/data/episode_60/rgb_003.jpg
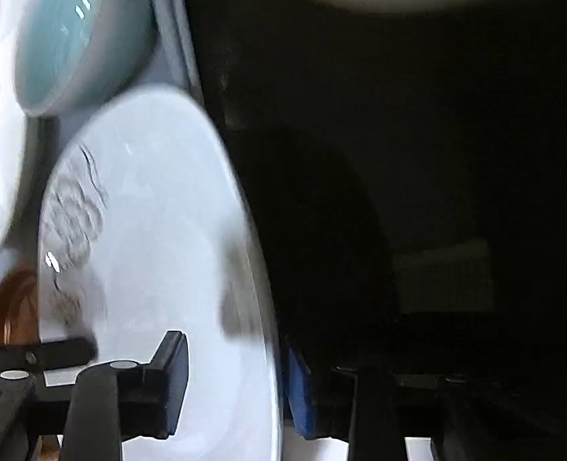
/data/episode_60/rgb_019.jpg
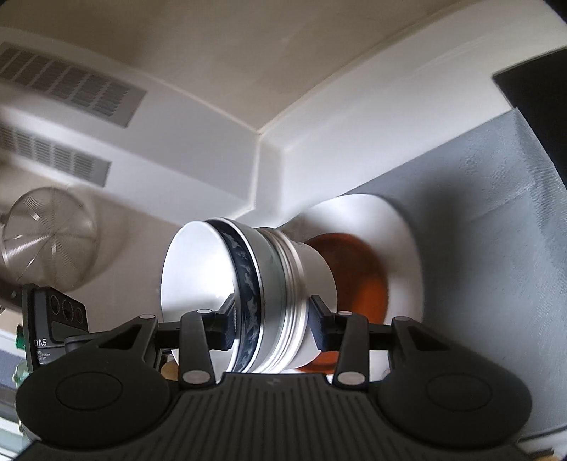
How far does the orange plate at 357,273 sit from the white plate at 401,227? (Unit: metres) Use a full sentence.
distance from the white plate at 401,227 to the orange plate at 357,273 is roughly 0.063 m
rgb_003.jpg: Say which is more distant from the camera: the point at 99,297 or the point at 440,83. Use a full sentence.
Between the point at 99,297 and the point at 440,83, the more distant from the lens is the point at 99,297.
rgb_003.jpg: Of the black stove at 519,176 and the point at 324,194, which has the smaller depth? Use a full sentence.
Measured from the camera, the closer of the black stove at 519,176 and the point at 324,194 is the black stove at 519,176.
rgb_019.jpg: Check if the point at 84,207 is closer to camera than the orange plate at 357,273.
nope
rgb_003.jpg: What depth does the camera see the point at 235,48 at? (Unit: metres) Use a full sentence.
The camera sees the point at 235,48 at a depth of 0.211 m.
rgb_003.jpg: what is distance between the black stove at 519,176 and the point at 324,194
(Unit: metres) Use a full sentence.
Measured point to point, the black stove at 519,176 and the point at 324,194 are 0.070 m apart.
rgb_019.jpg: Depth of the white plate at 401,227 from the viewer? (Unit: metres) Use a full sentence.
The z-distance from the camera to the white plate at 401,227 is 0.241 m.
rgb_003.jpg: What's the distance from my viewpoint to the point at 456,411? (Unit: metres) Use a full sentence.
From where the picture was taken, the point at 456,411 is about 0.080 m away.
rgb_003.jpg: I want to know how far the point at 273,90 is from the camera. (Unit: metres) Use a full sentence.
The point at 273,90 lies at roughly 0.197 m from the camera.
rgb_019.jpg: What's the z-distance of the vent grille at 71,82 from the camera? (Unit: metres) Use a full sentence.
The camera is separated from the vent grille at 71,82 by 0.244 m.
